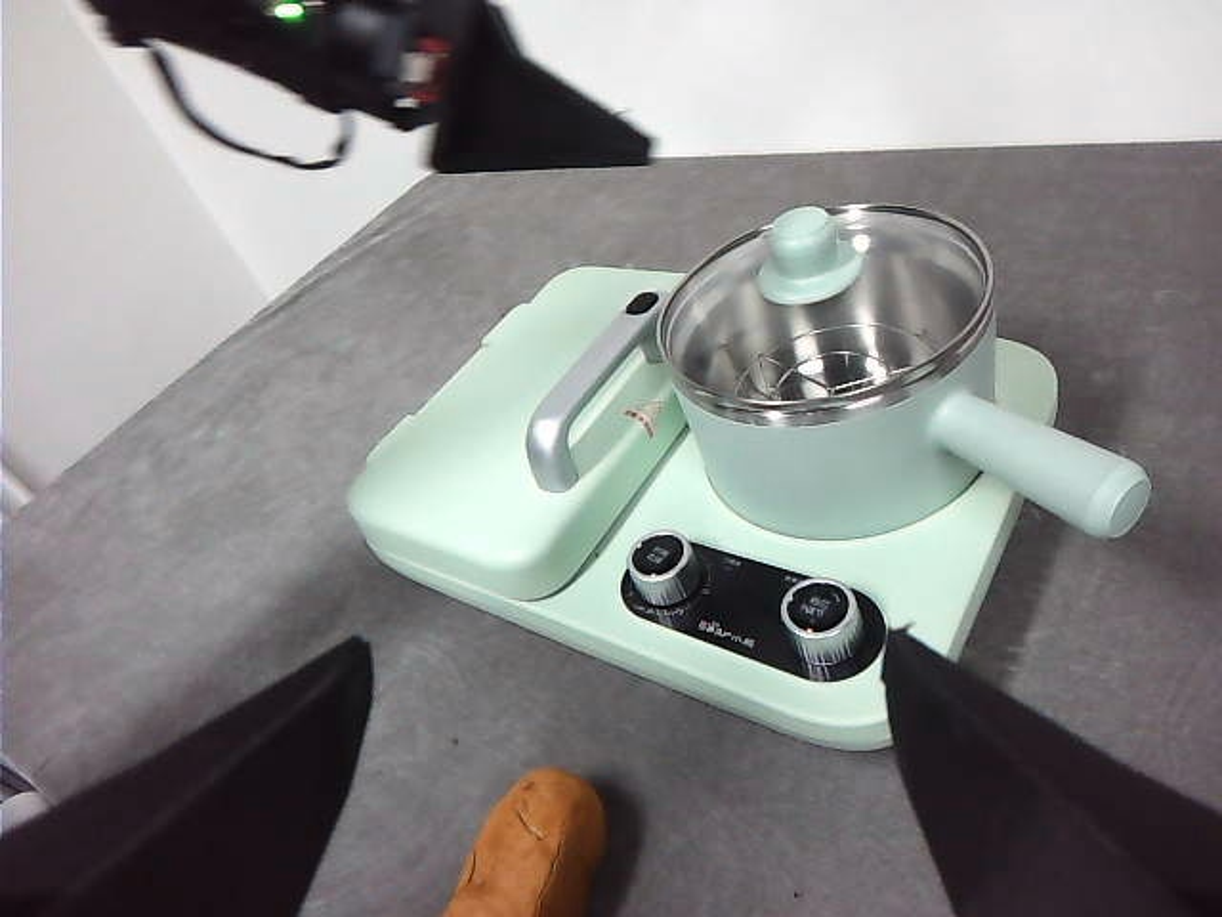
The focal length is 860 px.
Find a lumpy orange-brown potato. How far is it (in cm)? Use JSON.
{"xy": [531, 853], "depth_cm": 36.4}
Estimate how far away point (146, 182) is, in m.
1.433
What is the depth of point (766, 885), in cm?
37.1
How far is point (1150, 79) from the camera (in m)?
0.646
